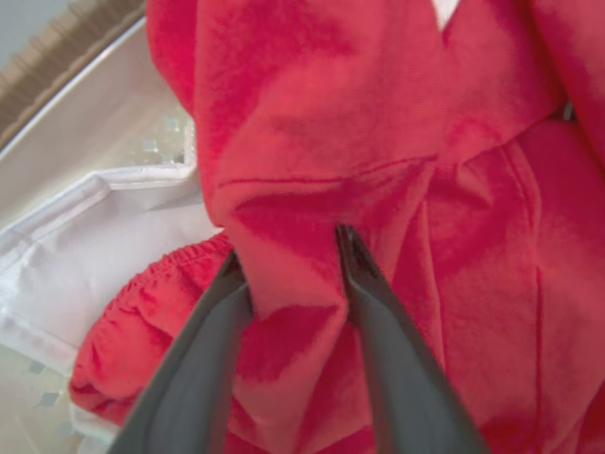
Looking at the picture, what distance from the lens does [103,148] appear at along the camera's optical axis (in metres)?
0.136

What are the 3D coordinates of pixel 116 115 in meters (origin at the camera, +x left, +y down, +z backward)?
(0.082, -0.050, -0.133)

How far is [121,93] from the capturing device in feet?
0.420

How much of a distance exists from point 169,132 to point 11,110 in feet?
0.198

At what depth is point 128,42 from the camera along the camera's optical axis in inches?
4.57

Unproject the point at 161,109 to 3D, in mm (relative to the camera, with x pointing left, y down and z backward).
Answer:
(67, -56, -145)

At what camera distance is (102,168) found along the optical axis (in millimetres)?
137

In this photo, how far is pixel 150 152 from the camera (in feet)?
0.480

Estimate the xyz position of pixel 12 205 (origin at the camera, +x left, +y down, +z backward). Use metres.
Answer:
(0.116, -0.009, -0.115)

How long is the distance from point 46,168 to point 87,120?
0.026 m

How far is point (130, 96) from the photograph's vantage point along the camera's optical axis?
132mm

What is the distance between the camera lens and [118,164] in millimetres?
141

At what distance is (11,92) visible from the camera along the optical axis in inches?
3.87

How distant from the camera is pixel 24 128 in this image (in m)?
0.107
